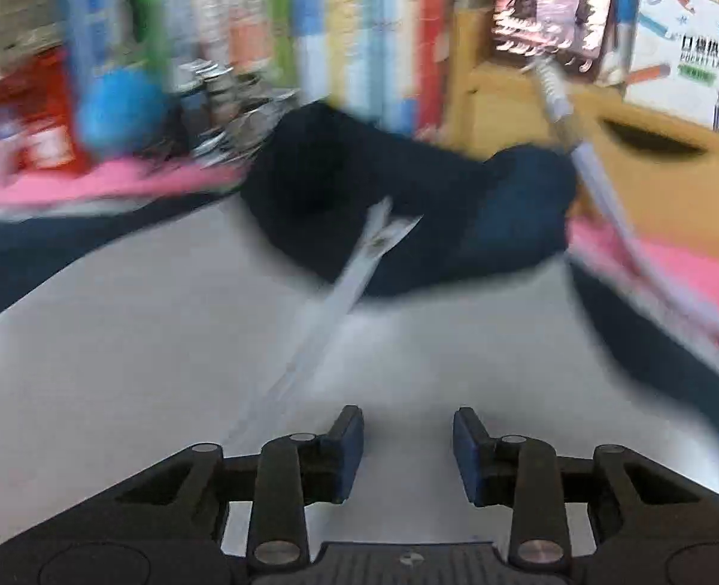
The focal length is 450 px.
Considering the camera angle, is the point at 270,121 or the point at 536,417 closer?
the point at 536,417

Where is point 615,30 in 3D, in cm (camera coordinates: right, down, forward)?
(14.1, -15.5, 19.5)

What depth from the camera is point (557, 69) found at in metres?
0.21

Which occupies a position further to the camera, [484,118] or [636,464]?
[484,118]

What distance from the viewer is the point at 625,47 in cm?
19.2

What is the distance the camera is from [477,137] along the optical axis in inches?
9.77

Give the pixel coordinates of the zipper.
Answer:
(342, 286)

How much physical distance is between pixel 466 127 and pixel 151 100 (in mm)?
245

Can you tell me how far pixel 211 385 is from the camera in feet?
0.48

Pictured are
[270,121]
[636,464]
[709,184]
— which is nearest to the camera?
[636,464]

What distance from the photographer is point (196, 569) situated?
5.0 centimetres

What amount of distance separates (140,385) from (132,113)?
0.831ft

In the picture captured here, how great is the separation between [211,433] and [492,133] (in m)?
0.21

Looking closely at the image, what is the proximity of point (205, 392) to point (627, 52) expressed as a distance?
26.6 centimetres

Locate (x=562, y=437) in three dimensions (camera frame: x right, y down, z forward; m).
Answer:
(0.061, 0.044, 0.121)

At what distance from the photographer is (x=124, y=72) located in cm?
28.1

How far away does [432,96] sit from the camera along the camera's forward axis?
10.05 inches

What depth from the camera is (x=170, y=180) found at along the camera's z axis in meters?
0.29
